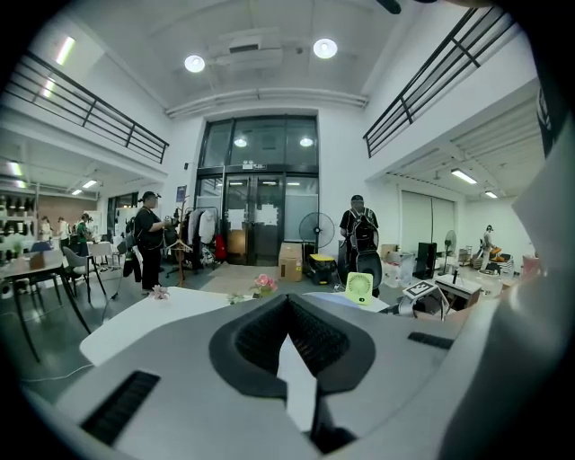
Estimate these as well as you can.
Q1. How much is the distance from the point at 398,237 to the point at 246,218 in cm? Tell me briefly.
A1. The estimated distance from the point at 246,218 to the point at 398,237 is 471 cm.

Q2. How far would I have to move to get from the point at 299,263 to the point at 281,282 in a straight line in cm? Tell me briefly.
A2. distance from the point at 299,263 to the point at 281,282 is roughly 57 cm

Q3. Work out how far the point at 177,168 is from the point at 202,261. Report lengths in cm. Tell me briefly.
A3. The distance separating the point at 177,168 and the point at 202,261 is roughly 313 cm.

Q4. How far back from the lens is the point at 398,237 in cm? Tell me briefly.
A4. In camera coordinates, the point at 398,237 has a depth of 359 cm.

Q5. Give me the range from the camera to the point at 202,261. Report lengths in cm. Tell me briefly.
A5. Along the camera's viewing axis, the point at 202,261 is 327 cm out.

